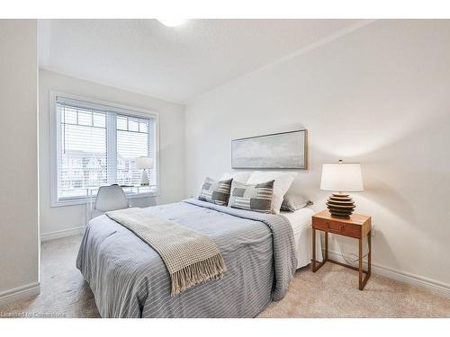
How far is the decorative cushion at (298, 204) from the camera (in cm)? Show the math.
Endpoints: (282, 202), (312, 204)
True span: about 35.2 cm
Span in pixels = sqrt((312 - 282)^2 + (204 - 202)^2) = 30 px
Focal length: about 200 px
Distance = focal length * true span / span in pixels = 200 * 35.2 / 30 = 234.7 cm
